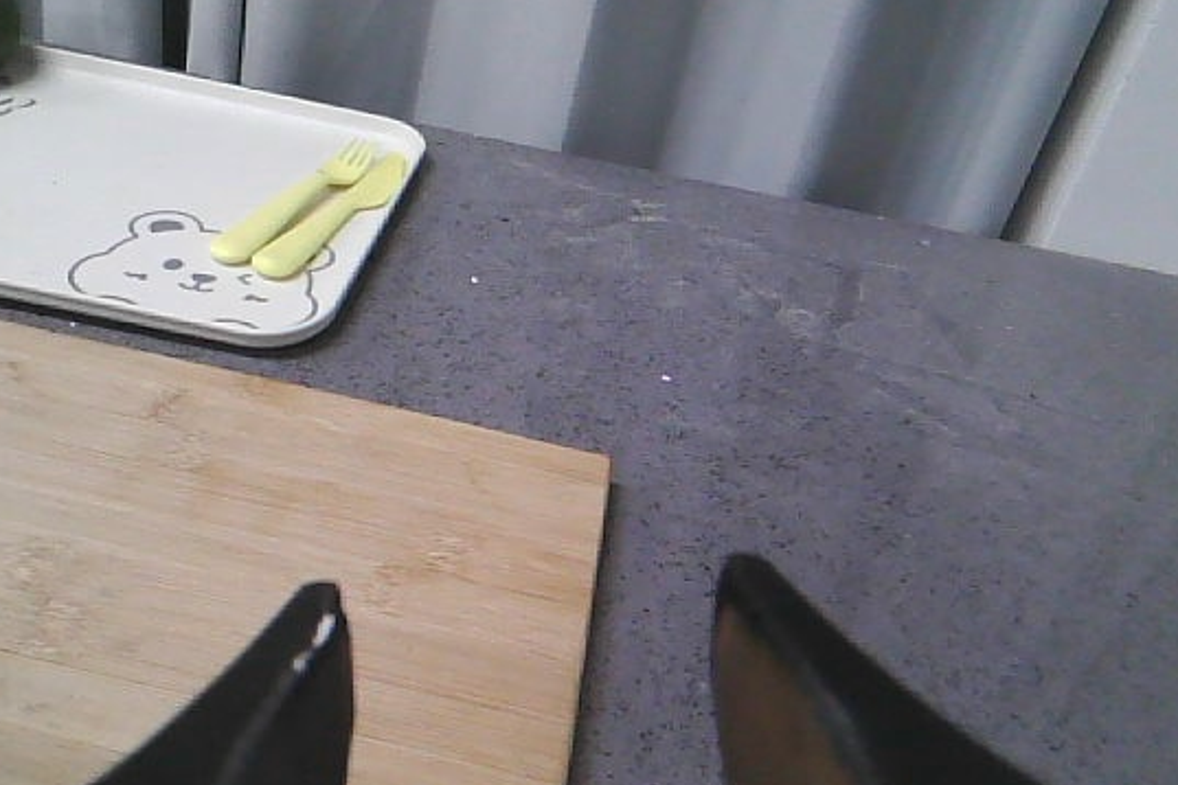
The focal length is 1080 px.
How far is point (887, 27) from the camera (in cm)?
69.5
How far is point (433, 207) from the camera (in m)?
0.63
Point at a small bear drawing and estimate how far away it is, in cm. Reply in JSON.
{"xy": [159, 268], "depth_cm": 52.3}
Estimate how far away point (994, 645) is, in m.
0.41
